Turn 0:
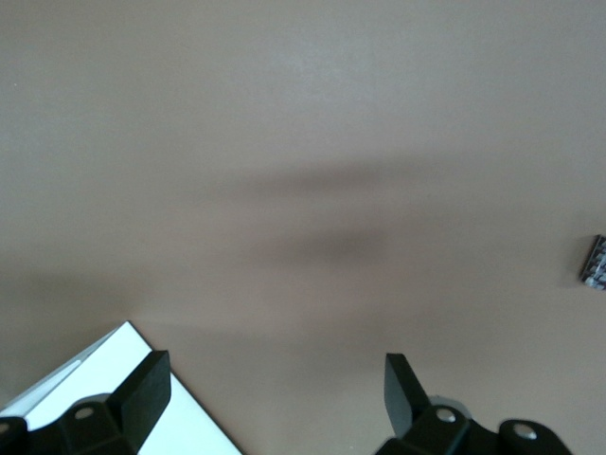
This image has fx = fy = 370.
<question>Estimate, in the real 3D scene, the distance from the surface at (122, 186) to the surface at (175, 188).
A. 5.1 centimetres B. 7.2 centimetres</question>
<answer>B</answer>
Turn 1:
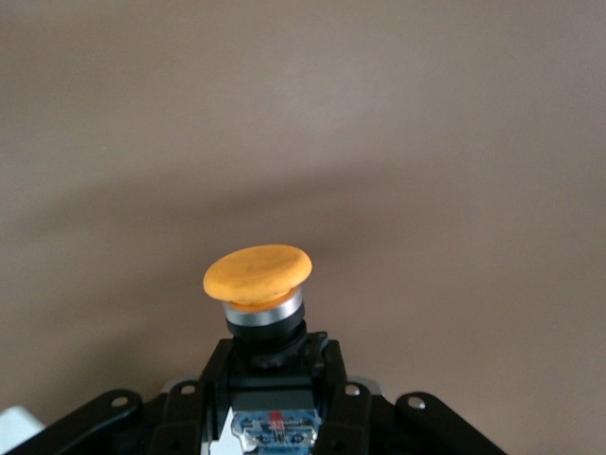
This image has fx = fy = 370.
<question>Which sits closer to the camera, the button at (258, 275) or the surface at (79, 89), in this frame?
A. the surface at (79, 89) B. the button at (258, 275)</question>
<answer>B</answer>
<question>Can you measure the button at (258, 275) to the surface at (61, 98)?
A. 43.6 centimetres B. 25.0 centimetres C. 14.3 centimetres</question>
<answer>A</answer>
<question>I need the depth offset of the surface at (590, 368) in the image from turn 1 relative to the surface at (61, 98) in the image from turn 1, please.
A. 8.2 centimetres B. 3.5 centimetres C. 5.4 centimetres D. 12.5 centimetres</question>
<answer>A</answer>
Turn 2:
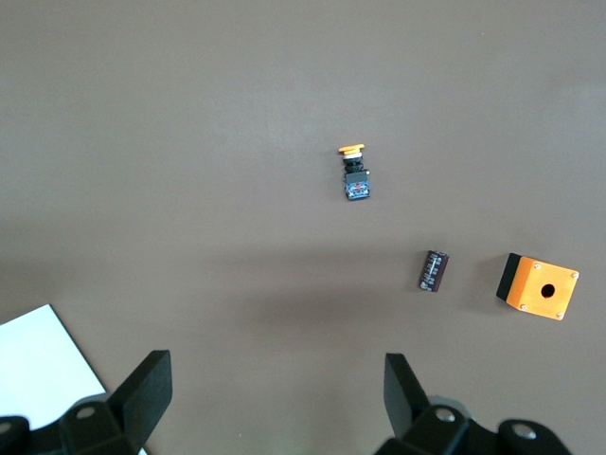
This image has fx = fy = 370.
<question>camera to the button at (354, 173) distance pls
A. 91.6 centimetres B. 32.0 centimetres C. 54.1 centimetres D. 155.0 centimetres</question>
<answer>C</answer>
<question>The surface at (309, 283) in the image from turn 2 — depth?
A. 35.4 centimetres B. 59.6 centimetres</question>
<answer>B</answer>
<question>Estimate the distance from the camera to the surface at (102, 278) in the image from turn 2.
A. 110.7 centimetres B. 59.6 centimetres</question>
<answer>B</answer>
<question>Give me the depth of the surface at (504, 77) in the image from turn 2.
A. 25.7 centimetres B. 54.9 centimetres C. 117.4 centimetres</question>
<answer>B</answer>
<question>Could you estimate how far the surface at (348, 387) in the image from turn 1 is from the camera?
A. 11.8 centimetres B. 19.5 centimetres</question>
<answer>A</answer>
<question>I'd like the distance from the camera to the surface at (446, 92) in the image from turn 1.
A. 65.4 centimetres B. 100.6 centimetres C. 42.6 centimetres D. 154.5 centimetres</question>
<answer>C</answer>
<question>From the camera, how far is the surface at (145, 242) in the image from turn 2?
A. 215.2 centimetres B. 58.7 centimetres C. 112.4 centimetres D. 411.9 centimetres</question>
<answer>B</answer>
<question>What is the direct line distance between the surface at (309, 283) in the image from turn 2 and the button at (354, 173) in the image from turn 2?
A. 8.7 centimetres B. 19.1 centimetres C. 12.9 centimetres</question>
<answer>B</answer>
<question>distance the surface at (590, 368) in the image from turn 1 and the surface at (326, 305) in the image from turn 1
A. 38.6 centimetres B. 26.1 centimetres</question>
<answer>A</answer>
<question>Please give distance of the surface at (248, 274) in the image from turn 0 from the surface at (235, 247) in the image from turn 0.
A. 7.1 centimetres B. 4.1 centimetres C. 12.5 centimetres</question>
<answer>B</answer>
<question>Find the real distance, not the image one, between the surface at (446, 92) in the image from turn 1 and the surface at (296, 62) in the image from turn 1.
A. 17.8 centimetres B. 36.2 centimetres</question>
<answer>A</answer>
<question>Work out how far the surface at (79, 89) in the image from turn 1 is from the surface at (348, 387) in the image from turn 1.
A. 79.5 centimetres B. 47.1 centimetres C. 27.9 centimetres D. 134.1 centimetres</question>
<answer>B</answer>
